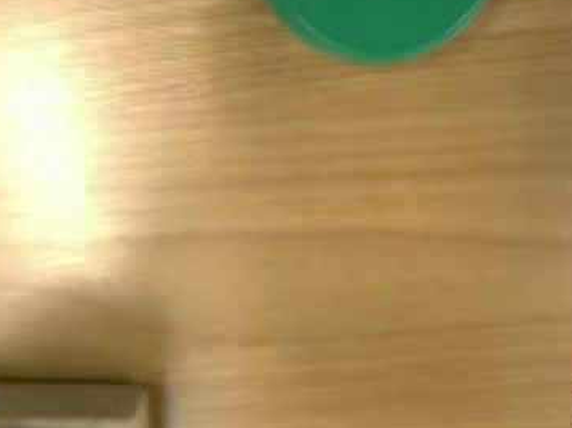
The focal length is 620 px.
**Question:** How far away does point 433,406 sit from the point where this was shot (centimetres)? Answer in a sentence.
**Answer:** It's 21.5cm away.

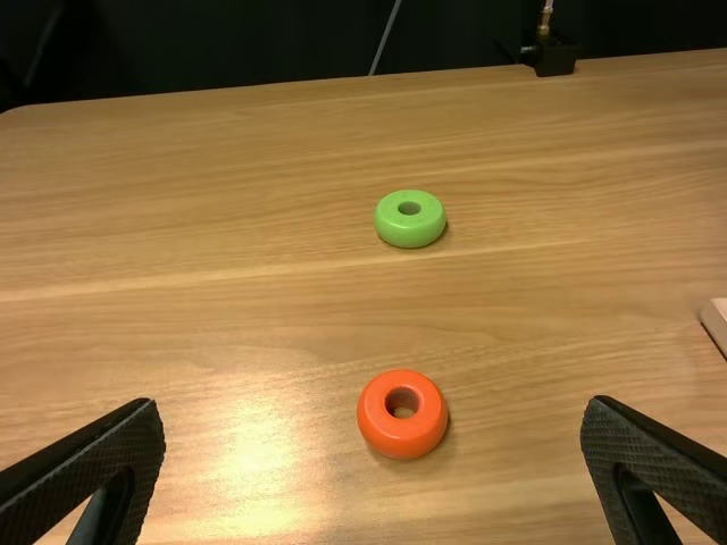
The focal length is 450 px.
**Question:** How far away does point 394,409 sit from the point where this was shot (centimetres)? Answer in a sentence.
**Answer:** It's 22.1cm away.

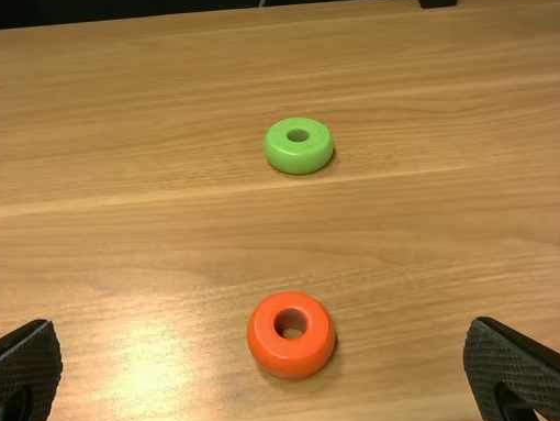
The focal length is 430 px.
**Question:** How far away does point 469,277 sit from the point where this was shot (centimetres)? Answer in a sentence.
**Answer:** It's 25.5cm away.

